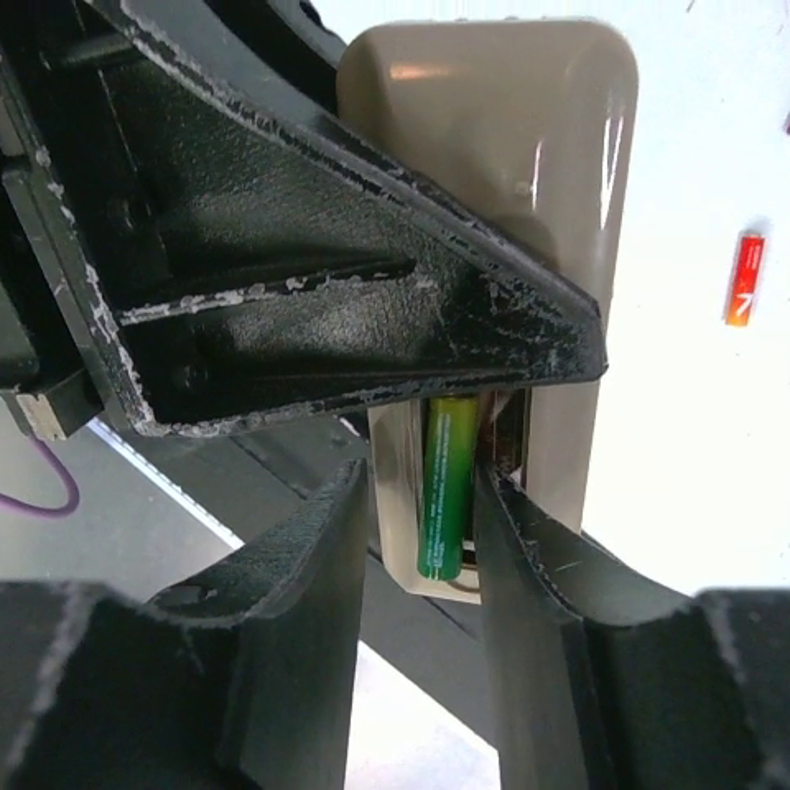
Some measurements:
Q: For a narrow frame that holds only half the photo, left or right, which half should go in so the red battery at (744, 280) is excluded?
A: left
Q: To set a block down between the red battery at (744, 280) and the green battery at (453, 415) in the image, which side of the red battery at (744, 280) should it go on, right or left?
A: left
